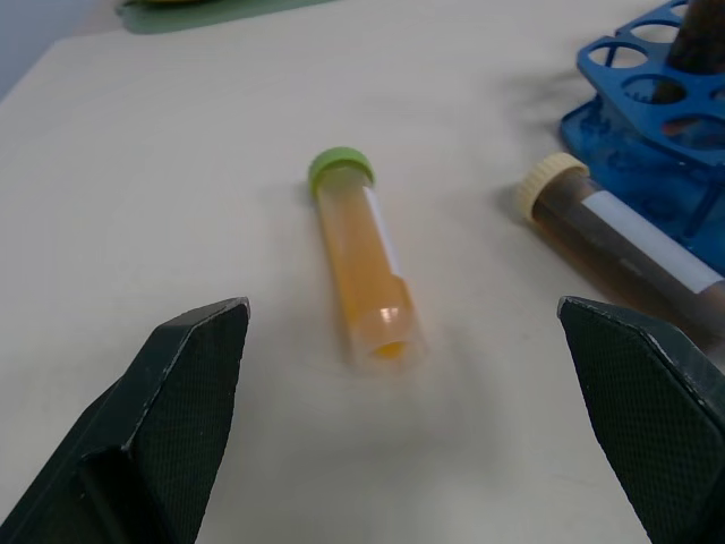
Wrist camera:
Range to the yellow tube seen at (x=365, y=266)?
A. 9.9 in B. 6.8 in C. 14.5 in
B. 6.8 in
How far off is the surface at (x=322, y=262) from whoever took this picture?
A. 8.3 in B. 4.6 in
A. 8.3 in
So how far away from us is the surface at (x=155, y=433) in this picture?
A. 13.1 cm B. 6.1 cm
B. 6.1 cm
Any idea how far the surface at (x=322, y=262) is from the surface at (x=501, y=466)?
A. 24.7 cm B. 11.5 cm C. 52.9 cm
B. 11.5 cm
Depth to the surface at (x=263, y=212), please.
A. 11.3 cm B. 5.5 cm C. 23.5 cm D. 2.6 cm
C. 23.5 cm
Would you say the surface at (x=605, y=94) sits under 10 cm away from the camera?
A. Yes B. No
B. No
